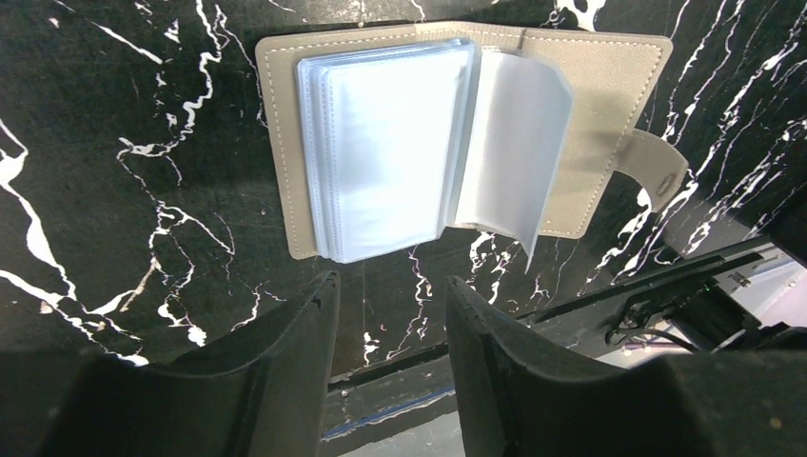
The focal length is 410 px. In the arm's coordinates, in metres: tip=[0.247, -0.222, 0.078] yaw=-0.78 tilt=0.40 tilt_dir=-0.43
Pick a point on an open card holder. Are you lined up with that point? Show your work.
Open card holder: at (457, 133)
Spot straight below the gripper: (354, 211)
Gap right in the picture ≈ 0.049 m
Gap up in the picture ≈ 0.027 m
Picture right, in the arm's axes = (cos(yaw), sin(yaw)) = (cos(-0.78), sin(-0.78)) = (0.711, -0.703)
Picture up, in the arm's axes = (-sin(yaw), cos(yaw)) = (0.703, 0.711)
Move = gap right × picture right + gap up × picture up = 0.049 × (0.711, -0.703) + 0.027 × (0.703, 0.711) = (0.054, -0.015) m
Goal = tip + move = (0.247, -0.222) + (0.054, -0.015) = (0.301, -0.237) m
Distance to move = √(0.054² + (-0.015)²) = 0.056 m
Lined up (within 0.02 m)? 0.056 ≥ 0.02, so no
